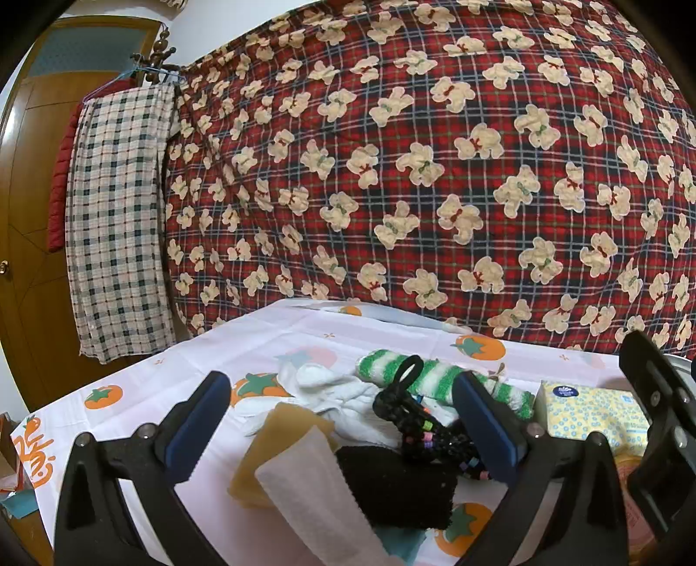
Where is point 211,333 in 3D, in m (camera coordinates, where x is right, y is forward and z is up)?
(-0.231, 0.437, -0.063)

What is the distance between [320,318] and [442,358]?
0.818 ft

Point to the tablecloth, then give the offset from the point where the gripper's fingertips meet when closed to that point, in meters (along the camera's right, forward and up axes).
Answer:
[144,370], offset (-0.288, 0.172, -0.072)

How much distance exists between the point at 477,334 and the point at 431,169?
0.287 meters

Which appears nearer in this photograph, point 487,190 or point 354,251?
point 487,190

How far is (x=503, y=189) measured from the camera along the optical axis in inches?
12.42

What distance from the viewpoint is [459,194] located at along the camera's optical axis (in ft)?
1.163

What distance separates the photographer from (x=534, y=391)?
9.95 inches

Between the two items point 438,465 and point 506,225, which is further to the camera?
point 506,225

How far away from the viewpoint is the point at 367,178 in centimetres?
41.1

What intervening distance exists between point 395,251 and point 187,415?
40.5 cm

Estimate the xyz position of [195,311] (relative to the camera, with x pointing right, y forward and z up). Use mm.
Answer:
(-463, 766, -44)

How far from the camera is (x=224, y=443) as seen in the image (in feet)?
0.674

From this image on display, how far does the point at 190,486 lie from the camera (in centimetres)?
15.1

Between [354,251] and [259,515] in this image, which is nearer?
[259,515]

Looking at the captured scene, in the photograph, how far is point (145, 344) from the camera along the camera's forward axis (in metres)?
0.750

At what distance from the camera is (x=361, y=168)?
0.414m

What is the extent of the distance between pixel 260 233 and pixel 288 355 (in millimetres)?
357
